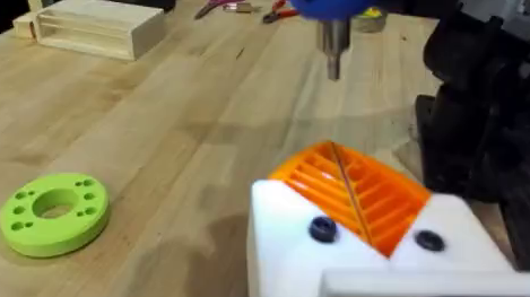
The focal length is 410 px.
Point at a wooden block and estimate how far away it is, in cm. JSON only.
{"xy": [104, 28], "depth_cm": 65.0}
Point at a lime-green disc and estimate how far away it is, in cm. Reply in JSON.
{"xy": [53, 213], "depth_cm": 37.1}
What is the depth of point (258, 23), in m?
0.820
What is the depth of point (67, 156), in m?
0.447
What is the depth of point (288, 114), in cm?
53.6
